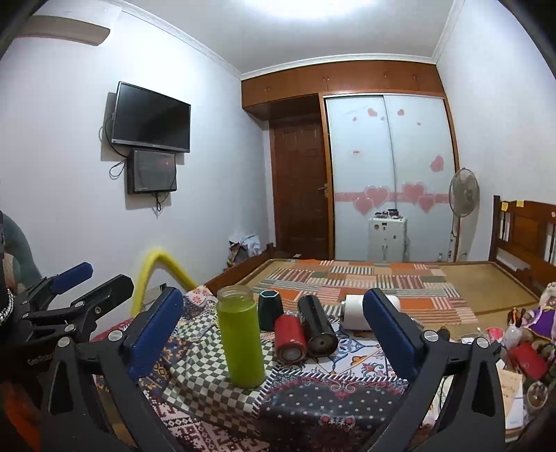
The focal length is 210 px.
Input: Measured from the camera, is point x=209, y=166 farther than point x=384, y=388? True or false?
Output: true
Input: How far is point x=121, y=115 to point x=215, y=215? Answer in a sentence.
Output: I'd say 134 centimetres.
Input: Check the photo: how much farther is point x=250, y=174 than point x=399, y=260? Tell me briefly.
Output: 101 centimetres.
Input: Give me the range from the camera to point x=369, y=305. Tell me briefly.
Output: Looks like 11 centimetres.
